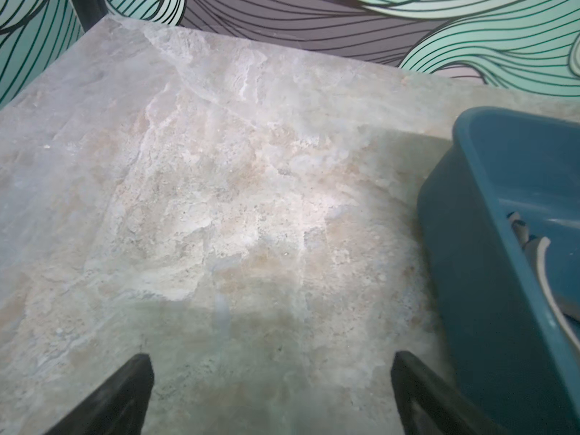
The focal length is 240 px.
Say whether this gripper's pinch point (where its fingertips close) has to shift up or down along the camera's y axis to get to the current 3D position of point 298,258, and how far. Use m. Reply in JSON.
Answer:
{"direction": "up", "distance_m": 0.024}

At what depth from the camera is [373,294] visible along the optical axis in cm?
16.6

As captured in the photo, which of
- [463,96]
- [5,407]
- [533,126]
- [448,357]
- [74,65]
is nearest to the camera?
[5,407]

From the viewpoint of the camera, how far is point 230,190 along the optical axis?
0.632ft

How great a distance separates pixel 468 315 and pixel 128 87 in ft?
1.09

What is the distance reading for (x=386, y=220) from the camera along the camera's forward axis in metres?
0.20

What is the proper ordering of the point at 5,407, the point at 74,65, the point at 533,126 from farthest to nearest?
the point at 74,65
the point at 533,126
the point at 5,407

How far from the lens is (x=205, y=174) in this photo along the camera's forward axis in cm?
19.7

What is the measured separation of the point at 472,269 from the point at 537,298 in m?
0.03

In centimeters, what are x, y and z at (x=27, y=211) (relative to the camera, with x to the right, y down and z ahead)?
(-18.2, -0.4, 15.5)

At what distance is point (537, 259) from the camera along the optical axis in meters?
0.18

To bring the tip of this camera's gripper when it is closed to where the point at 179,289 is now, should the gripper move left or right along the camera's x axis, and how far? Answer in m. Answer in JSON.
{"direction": "left", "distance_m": 0.062}

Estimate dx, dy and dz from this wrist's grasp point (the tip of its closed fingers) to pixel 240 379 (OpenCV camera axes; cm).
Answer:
(-1.9, 2.9, 3.3)

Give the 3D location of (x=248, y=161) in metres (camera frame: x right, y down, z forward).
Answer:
(-0.038, -0.046, 0.213)

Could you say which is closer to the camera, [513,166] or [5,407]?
[5,407]

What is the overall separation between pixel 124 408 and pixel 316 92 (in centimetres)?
30.2

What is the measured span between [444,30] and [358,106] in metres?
0.17

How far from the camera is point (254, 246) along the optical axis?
6.69 inches

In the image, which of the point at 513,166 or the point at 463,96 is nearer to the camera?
the point at 513,166

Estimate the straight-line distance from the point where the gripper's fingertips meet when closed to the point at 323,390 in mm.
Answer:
58

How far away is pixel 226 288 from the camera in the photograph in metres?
0.15

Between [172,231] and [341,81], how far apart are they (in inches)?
10.39

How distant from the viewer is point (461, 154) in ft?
0.50

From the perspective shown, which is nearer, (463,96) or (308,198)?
(308,198)

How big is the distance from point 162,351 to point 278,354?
2.51 inches

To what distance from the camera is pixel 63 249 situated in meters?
0.15

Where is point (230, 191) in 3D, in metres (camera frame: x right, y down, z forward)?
(-0.048, -0.019, 0.192)
